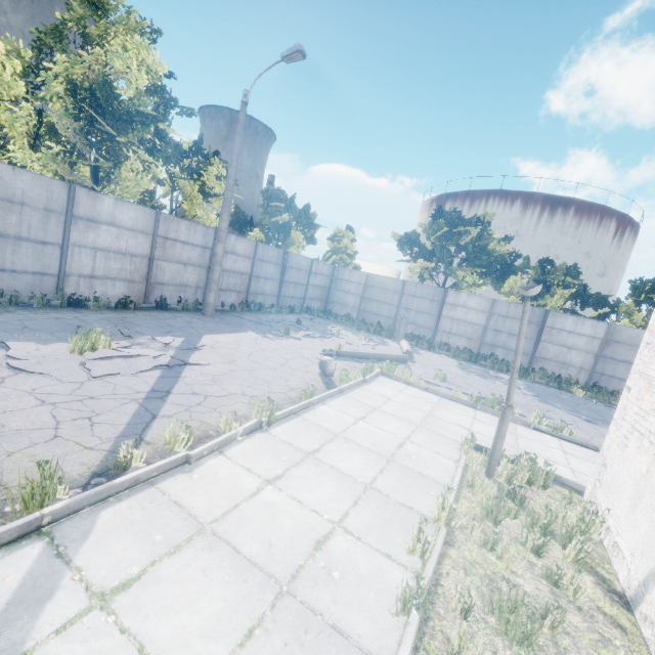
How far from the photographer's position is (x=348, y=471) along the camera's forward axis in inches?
192

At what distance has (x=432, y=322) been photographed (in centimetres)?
2228

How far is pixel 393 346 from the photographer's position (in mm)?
17141

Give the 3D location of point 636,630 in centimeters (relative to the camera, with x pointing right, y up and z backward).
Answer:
(308, -303, -327)

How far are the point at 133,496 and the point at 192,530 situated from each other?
804 mm

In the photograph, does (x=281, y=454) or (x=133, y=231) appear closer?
(x=281, y=454)

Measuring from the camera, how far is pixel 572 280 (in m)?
23.7

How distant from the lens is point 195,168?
1830 cm

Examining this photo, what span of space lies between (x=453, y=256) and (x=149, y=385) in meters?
23.0

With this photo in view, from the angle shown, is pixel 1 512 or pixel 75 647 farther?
pixel 1 512

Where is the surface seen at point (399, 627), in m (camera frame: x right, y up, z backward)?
(0.61, -2.54, -2.77)

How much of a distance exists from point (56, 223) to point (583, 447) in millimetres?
16013

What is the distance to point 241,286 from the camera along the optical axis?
57.5 ft

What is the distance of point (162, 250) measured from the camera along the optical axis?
43.1 ft

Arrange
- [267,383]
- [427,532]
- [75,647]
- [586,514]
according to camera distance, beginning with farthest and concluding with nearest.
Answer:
[267,383] > [586,514] > [427,532] > [75,647]

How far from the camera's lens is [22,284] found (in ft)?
31.7

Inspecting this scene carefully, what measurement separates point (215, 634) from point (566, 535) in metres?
4.25

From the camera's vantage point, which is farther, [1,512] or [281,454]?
[281,454]

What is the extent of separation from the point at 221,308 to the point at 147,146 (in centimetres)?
713

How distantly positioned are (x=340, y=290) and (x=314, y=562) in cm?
2301

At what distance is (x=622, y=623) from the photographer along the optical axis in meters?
3.31

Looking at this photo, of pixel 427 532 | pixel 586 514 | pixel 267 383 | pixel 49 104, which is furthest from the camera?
pixel 49 104

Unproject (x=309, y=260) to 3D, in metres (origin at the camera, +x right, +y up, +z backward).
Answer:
(-1.23, 4.61, -22.50)
